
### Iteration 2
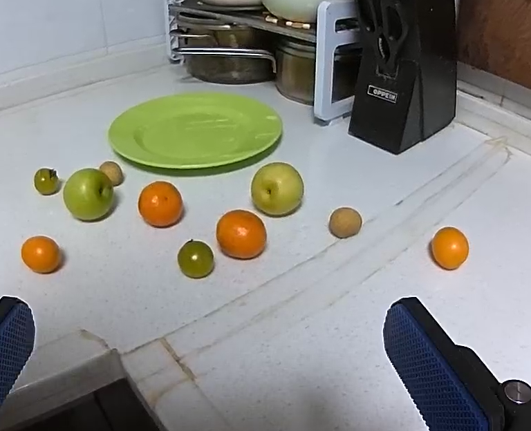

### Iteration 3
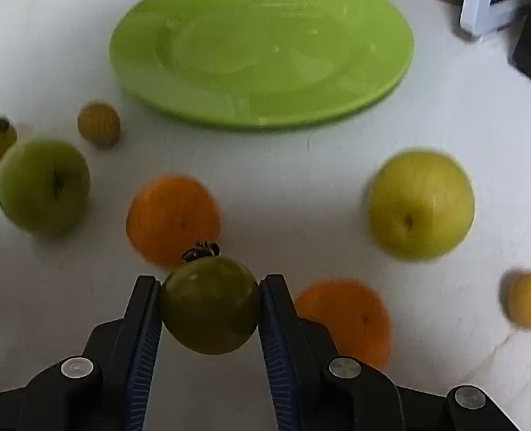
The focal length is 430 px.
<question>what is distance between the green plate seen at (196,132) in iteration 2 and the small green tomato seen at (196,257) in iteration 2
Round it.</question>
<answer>Close to 10 inches.</answer>
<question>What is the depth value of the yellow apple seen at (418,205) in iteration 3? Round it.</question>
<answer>About 7 inches.</answer>
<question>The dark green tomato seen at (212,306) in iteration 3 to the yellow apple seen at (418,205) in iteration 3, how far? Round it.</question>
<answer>Straight line: 4 inches.</answer>
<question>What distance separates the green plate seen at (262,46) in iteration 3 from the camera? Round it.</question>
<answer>The green plate seen at (262,46) in iteration 3 sits about 11 inches away.</answer>
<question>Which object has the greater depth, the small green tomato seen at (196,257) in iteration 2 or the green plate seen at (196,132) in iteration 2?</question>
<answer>the green plate</answer>
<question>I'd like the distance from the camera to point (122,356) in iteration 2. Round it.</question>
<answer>Approximately 11 inches.</answer>
